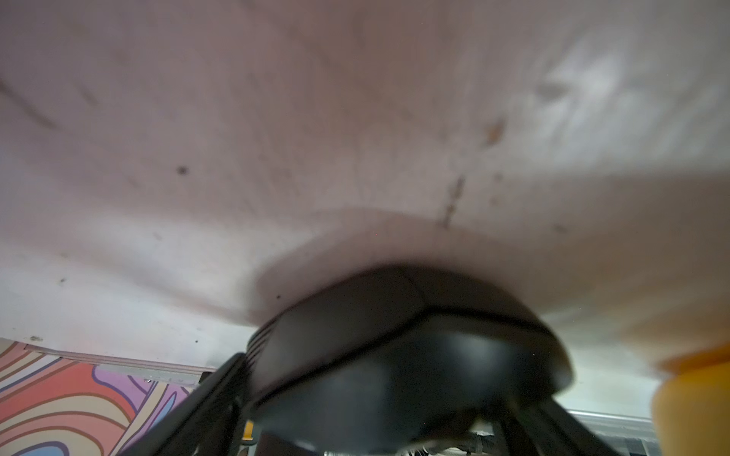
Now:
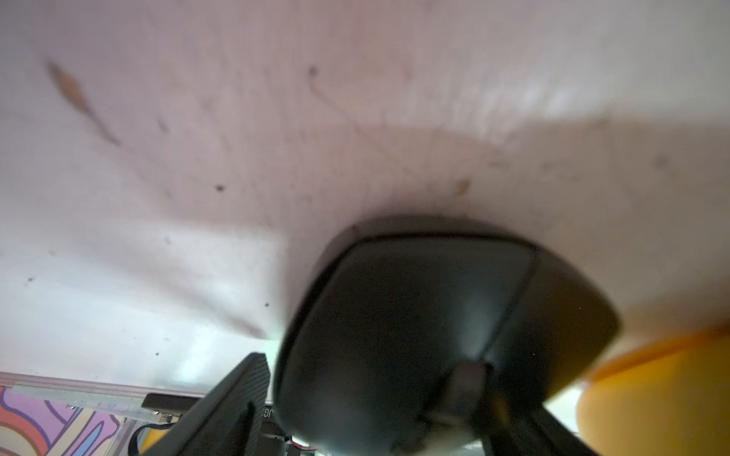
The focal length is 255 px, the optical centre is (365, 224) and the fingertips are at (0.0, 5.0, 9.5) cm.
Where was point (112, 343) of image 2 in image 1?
[156, 332]
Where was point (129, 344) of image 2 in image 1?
[170, 333]
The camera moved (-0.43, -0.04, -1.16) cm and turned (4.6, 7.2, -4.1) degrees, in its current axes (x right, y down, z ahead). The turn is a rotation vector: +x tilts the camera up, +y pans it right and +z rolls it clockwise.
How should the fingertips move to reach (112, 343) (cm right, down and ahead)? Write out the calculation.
Match in image 1: (156, 332)
Lens distortion: small
Corrected for the turn = (156, 332) rotated by (-4.6, -7.2, 4.1) degrees = (76, 354)
Parallax in x = 76 - 112 = -36 px
Pixels from centre = 76 - 365 = -289 px
Depth = (focal length * move right - pixels from centre * move ahead) / parallax = (255 * (-0.43) - (-289) * (-1.16)) / (-36) = (-109.65 - 335.24) / (-36) = -444.89 / (-36) = 12.4 cm
Right of the camera ~ -12.3 cm
Down from the camera ~ 5.5 cm
From the fingertips = (right, down, depth) - fingertips = (-12.3, 5.5, 12.4) - (0.0, 5.0, 9.5) = (-12.3, 0.5, 2.9) cm
Between the fingers? no
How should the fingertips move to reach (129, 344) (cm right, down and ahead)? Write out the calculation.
Match in image 1: (170, 333)
Lens distortion: small
Corrected for the turn = (170, 333) rotated by (-4.6, -7.2, 4.1) degrees = (94, 355)
Parallax in x = 94 - 129 = -35 px
Pixels from centre = 94 - 365 = -271 px
Depth = (focal length * move right - pixels from centre * move ahead) / parallax = (255 * (-0.43) - (-271) * (-1.16)) / (-35) = (-109.65 - 314.36) / (-35) = -424.01 / (-35) = 12.1 cm
Right of the camera ~ -11.2 cm
Down from the camera ~ 5.4 cm
From the fingertips = (right, down, depth) - fingertips = (-11.2, 5.4, 12.1) - (0.0, 5.0, 9.5) = (-11.2, 0.4, 2.6) cm
Between the fingers? no
